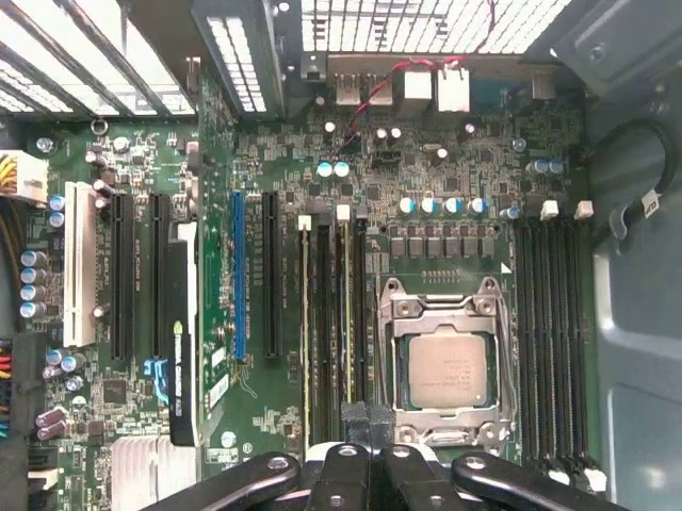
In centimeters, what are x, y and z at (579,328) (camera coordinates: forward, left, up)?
(24.1, -13.8, -3.8)

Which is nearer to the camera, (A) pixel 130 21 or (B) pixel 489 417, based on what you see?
(A) pixel 130 21

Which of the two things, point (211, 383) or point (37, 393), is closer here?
point (211, 383)

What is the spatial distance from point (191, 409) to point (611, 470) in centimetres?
23.1

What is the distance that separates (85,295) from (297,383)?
0.399ft

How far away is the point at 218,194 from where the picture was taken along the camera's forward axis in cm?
19.0

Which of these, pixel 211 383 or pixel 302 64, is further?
pixel 302 64

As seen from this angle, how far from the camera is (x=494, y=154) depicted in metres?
0.25

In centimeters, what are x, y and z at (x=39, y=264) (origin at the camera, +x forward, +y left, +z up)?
(22.6, 16.2, -0.2)

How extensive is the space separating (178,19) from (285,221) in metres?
0.12

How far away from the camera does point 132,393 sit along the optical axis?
230 mm

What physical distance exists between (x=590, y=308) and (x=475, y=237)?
8.1cm

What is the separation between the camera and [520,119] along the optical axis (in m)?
0.25

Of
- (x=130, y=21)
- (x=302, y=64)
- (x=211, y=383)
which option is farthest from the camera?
(x=302, y=64)

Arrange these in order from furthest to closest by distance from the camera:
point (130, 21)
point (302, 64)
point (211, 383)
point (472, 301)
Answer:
point (472, 301) > point (302, 64) > point (211, 383) > point (130, 21)

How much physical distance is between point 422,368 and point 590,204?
12.9 cm

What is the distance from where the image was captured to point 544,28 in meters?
0.19

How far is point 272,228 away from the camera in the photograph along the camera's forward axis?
0.23 meters

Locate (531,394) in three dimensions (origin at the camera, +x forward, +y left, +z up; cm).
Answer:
(23.8, -10.9, -7.5)

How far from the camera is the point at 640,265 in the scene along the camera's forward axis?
21.7 centimetres

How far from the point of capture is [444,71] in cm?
21.7

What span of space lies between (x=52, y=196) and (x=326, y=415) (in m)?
0.19

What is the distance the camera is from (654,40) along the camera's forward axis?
16.4 cm
